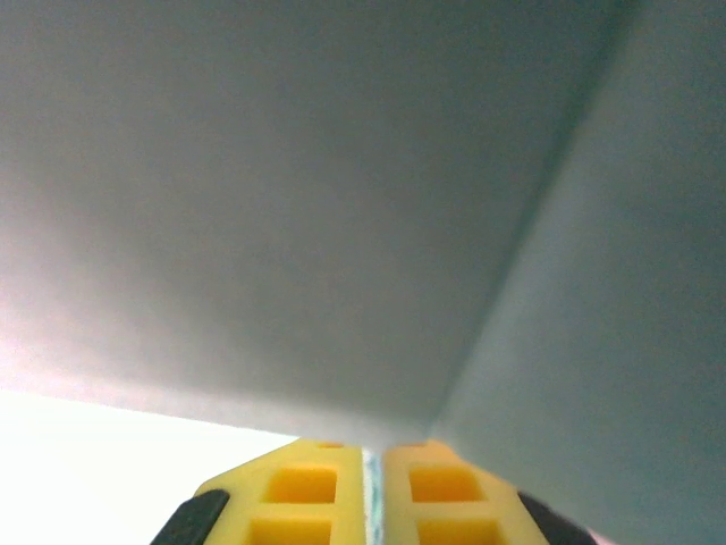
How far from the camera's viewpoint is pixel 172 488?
15.0cm

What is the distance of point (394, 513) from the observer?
5.8 cm

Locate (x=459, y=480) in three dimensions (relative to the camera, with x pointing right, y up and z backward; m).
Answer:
(0.015, -0.032, -0.070)

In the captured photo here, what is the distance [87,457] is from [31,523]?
2.3 centimetres

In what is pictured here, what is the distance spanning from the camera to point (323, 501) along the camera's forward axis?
0.072m

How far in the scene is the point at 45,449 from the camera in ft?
0.504

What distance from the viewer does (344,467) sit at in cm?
7.0

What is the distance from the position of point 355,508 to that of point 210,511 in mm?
19

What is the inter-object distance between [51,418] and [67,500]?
0.097 feet

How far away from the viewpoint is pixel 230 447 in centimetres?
15.6

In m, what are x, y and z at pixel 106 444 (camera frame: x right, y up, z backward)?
(-0.091, -0.059, -0.155)

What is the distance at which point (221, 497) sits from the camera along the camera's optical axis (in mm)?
61

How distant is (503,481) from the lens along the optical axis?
64 millimetres
